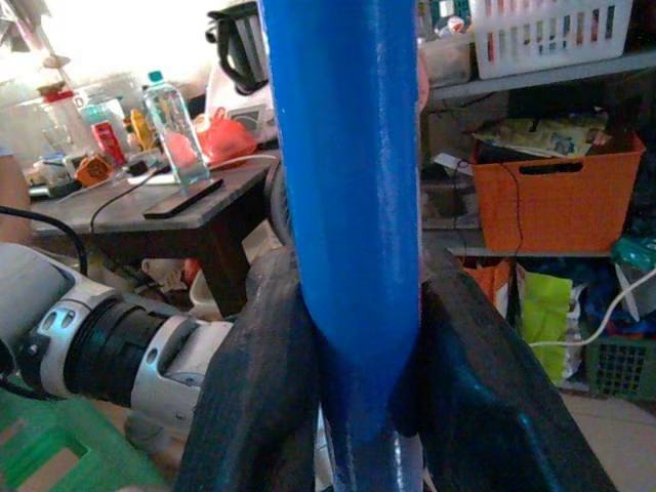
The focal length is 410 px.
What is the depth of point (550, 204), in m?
0.790
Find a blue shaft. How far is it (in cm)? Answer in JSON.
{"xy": [342, 56], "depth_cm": 5.3}
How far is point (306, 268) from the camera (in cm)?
6.3
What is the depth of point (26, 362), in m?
0.227
